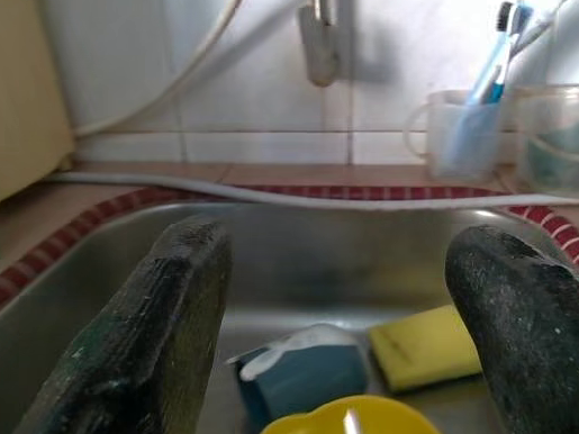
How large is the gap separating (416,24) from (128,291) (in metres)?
0.43

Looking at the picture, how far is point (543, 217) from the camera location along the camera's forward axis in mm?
361

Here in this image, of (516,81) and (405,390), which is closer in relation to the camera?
(405,390)

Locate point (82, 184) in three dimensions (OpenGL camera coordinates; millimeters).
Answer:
(-209, 32, -461)

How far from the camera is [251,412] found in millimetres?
353

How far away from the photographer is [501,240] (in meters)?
0.09

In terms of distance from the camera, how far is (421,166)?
46.5 centimetres

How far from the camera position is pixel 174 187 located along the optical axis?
44.5 cm

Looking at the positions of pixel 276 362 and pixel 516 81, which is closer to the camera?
pixel 276 362

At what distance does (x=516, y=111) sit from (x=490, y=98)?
0.03 m

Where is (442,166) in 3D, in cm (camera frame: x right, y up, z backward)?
(14.3, 4.7, -41.6)

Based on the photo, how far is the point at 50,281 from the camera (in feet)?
1.11

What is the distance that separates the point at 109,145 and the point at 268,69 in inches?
7.98

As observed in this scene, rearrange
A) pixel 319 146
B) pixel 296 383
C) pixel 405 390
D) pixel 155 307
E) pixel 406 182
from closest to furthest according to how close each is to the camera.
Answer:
pixel 155 307 < pixel 296 383 < pixel 405 390 < pixel 406 182 < pixel 319 146

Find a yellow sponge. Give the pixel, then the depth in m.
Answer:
(425,347), 0.403 m

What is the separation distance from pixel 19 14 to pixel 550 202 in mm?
496

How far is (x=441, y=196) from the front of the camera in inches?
16.08

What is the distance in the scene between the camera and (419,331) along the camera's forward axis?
1.378 ft

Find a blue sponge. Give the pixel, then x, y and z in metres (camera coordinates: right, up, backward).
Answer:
(300, 368), at (0.008, -0.114, -0.343)
